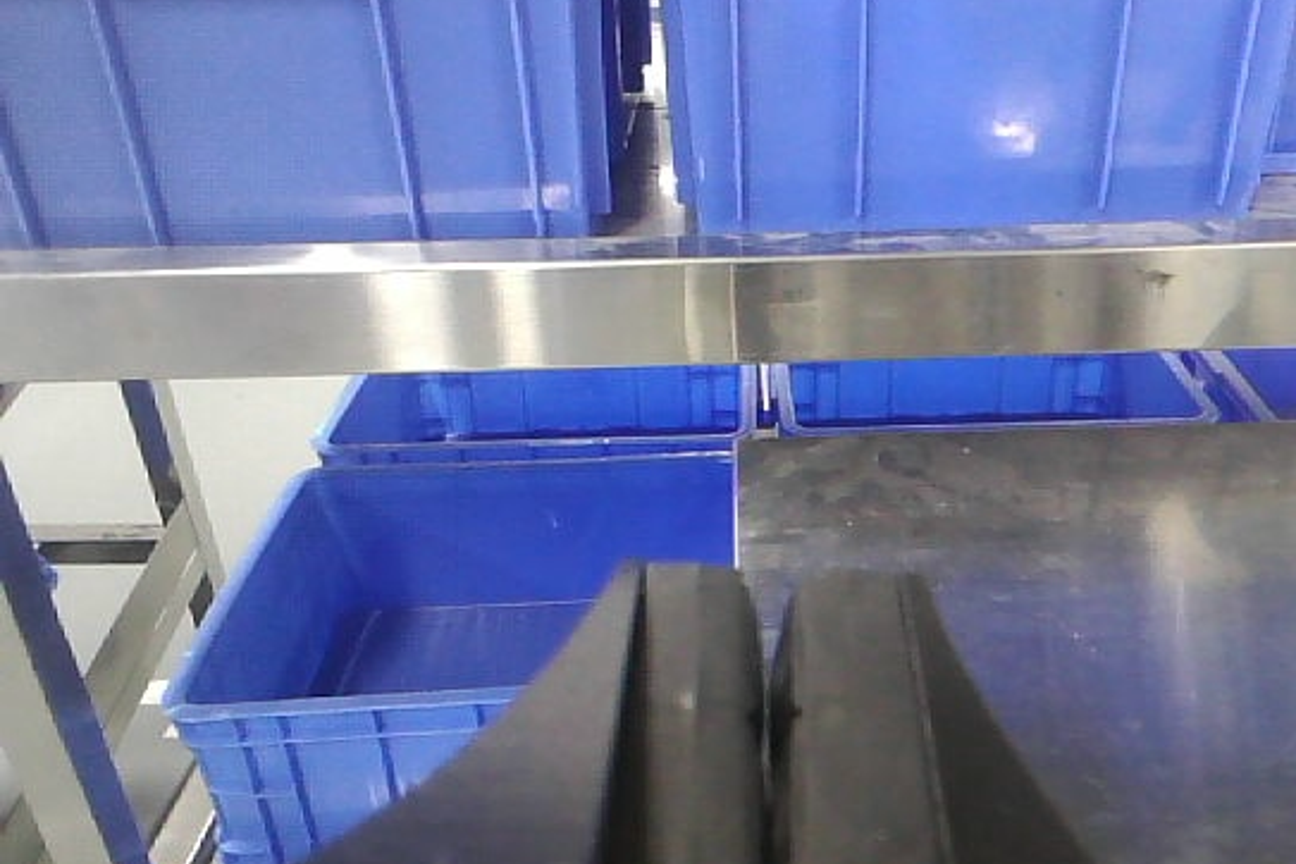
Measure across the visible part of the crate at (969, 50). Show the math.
Real size ≈ 32.0 cm
Edge pixels: (667, 50), (1285, 50)
Size in pixels = 1285 - 667 = 618 px
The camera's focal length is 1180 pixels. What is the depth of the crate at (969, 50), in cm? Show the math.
Depth = focal length × real size / size in pixels = 1180 × 32.0 / 618 = 61.1 cm
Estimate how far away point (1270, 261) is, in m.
0.60
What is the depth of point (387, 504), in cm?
114.1
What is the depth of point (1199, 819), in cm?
40.1
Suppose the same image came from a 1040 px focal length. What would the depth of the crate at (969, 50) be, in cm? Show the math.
Depth = focal length × real size / size in pixels = 1040 × 32.0 / 618 = 53.9 cm
